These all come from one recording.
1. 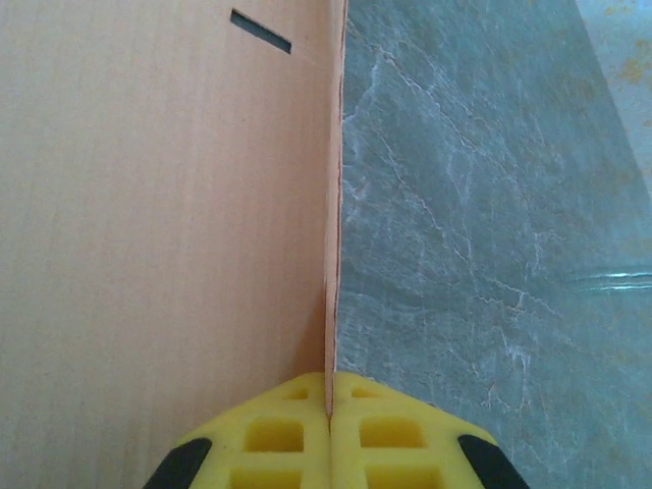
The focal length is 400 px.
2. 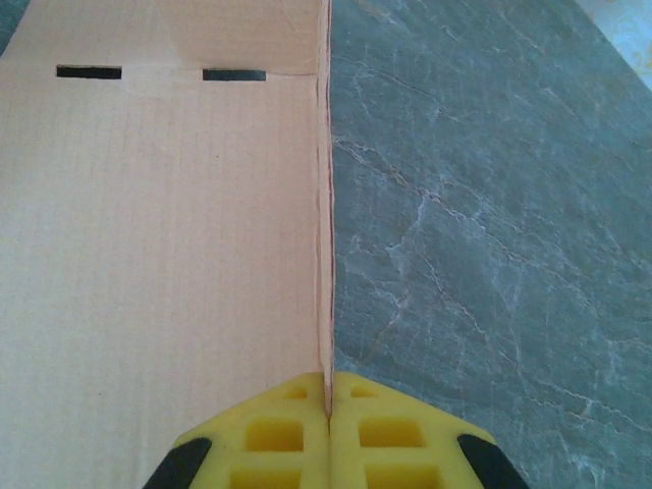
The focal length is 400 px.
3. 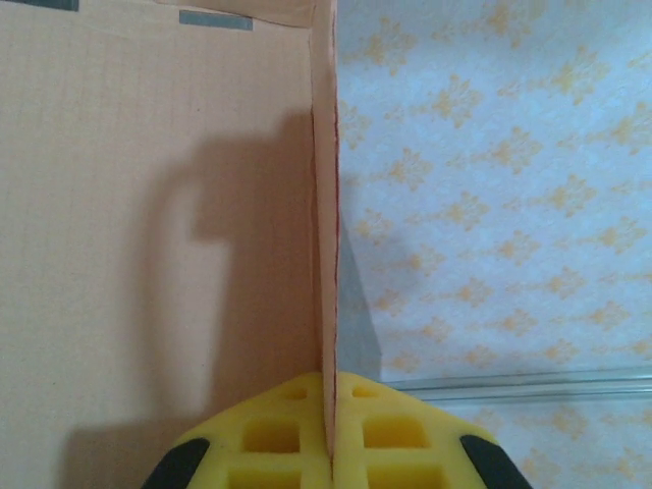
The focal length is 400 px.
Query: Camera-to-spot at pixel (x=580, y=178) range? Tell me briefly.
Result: I'd estimate 18.6 in.
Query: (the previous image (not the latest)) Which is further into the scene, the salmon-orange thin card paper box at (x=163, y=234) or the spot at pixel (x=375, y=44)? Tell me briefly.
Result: The spot at pixel (x=375, y=44) is deeper.
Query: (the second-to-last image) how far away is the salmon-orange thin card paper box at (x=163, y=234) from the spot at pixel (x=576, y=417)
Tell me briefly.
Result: Best guess: 8.4 in.
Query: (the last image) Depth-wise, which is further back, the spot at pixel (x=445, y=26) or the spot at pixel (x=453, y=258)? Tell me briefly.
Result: The spot at pixel (x=453, y=258) is more distant.
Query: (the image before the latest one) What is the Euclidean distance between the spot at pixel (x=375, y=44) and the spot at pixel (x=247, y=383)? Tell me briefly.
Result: About 7.5 in apart.
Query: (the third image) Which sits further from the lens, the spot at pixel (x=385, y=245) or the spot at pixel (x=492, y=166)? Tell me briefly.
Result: The spot at pixel (x=385, y=245) lies farther out.
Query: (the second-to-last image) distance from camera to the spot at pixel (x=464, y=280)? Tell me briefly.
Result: Roughly 7.7 in.
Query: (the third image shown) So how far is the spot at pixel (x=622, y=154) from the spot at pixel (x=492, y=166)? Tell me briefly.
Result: It comes to 5.6 in.
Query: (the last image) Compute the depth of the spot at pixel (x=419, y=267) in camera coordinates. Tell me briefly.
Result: About 22.7 in from the camera.
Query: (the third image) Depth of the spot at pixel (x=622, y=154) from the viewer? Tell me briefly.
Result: Somewhere near 17.7 in.
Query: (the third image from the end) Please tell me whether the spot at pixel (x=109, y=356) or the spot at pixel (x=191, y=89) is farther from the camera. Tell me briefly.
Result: The spot at pixel (x=191, y=89) is deeper.
